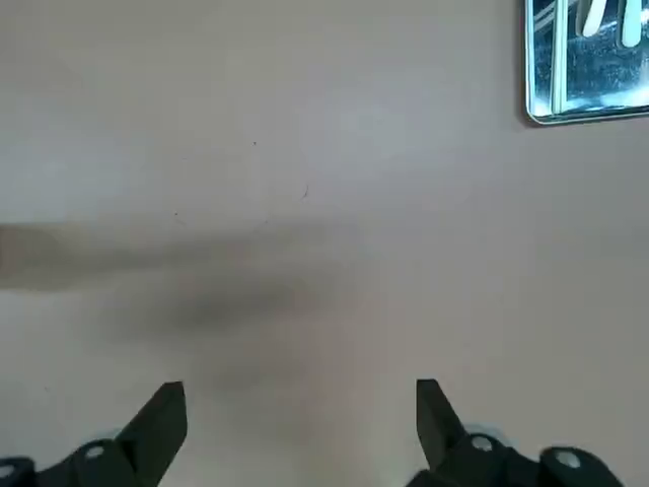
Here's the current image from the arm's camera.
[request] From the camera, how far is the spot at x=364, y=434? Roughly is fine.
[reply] Its depth is about 62 cm.
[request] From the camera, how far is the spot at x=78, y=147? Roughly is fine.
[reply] Its depth is about 56 cm.
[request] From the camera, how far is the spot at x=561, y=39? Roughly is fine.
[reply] Its depth is about 52 cm.
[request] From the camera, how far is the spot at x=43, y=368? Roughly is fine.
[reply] Its depth is about 62 cm.
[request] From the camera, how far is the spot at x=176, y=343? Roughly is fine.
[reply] Its depth is about 60 cm.
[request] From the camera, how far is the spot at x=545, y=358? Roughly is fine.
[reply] Its depth is about 59 cm.
